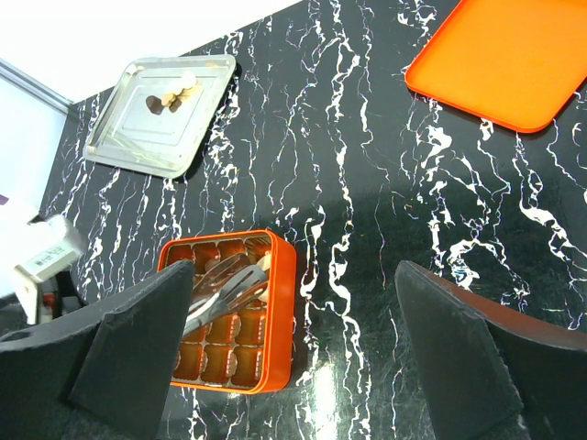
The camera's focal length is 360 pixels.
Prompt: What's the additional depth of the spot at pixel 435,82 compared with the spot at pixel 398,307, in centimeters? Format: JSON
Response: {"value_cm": 7.1}

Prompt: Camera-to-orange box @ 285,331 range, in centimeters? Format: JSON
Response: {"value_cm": 42.1}

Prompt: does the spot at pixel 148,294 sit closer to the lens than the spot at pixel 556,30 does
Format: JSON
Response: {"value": true}

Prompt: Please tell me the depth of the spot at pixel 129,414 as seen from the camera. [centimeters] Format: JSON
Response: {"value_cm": 9.5}

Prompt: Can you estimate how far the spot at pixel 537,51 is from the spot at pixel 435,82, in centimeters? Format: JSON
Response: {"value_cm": 11.4}

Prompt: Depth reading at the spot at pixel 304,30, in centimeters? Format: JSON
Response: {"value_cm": 61.1}

